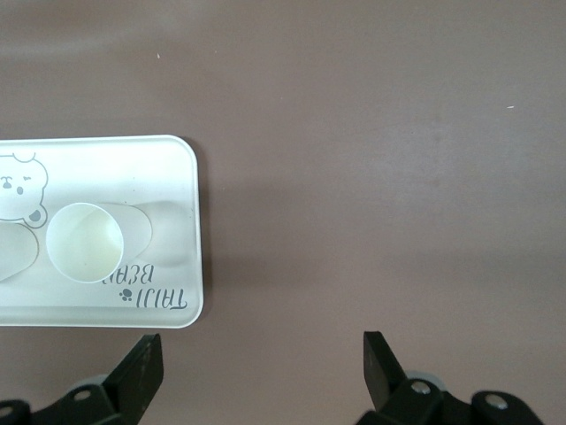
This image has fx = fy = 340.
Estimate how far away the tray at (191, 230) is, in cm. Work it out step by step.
Actual size ≈ 22.3 cm
Edge pixels: (101, 137), (101, 326)
Apparent size = 326 - 137 = 189 px
Depth = focal length * actual size / apparent size = 340 * 22.3 / 189 = 40.1 cm
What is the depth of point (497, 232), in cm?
37.0
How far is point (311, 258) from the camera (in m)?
0.389
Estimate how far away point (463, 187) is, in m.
0.368
